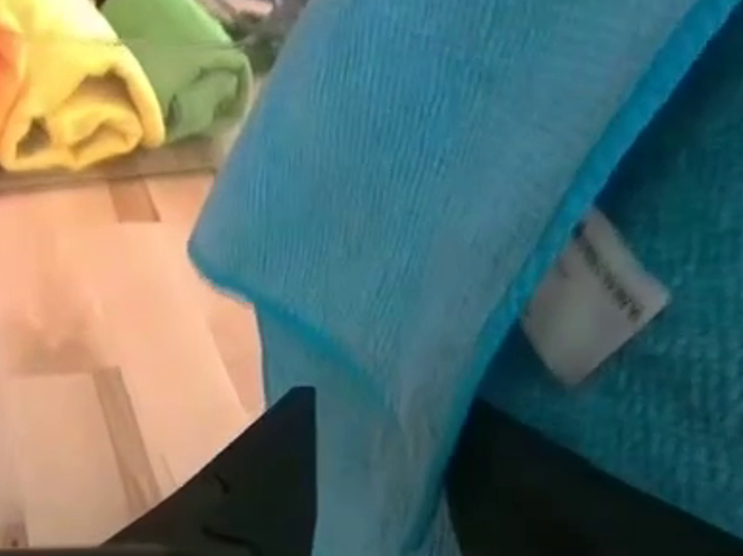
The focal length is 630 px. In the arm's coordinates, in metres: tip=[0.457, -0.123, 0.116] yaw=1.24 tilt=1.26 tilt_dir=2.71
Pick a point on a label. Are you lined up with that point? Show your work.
Label: at (591, 295)
Where the gripper would land, going straight down: (394, 412)
Gap right in the image ≈ 0.017 m
Gap up in the image ≈ -0.003 m
Image right, in the arm's axes = (cos(yaw), sin(yaw)) = (cos(1.24), sin(1.24)) = (0.325, 0.946)
Image up, in the arm's axes = (-sin(yaw), cos(yaw)) = (-0.946, 0.325)
Move = gap right · image right + gap up · image up = 0.017 · (0.325, 0.946) + (-0.003) · (-0.946, 0.325) = (0.008, 0.015) m
Goal = tip + move = (0.457, -0.123) + (0.008, 0.015) = (0.465, -0.108) m
Distance to move = √(0.008² + 0.015²) = 0.017 m
Lined up (within 0.02 m)? 0.017 < 0.02, so yes
